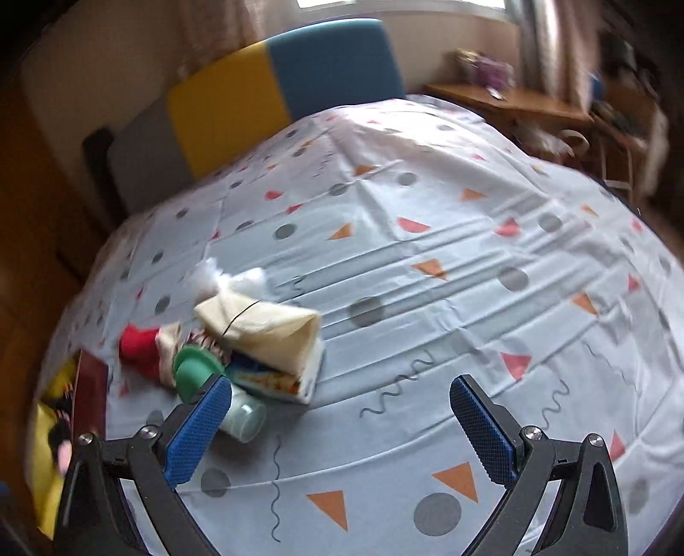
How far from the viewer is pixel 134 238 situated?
0.502 m

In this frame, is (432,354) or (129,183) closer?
(432,354)

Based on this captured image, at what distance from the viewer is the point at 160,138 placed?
2.024 feet

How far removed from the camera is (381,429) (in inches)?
6.35

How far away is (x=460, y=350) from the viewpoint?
7.11 inches

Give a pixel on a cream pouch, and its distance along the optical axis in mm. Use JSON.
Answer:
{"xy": [261, 329], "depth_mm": 167}

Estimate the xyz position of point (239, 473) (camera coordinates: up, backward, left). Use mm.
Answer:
(-134, -158, 77)

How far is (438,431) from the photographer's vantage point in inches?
5.90

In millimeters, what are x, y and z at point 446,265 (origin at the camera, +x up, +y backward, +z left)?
(30, -229, -98)

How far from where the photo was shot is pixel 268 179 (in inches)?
17.53

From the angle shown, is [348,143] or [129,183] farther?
[129,183]

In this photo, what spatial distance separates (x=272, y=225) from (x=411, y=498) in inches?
13.50

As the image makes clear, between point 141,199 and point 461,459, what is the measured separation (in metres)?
1.135

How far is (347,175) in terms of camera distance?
36.0cm

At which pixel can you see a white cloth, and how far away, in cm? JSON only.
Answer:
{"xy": [428, 265], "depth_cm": 23.5}

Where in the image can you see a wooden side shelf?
(513, 103)

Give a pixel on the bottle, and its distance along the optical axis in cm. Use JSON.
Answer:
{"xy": [240, 419], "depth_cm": 15.7}

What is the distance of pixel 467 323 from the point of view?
19.1 cm

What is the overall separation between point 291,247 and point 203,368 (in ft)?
0.580

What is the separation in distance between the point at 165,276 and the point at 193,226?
0.138 metres

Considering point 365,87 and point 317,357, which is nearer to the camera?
point 317,357
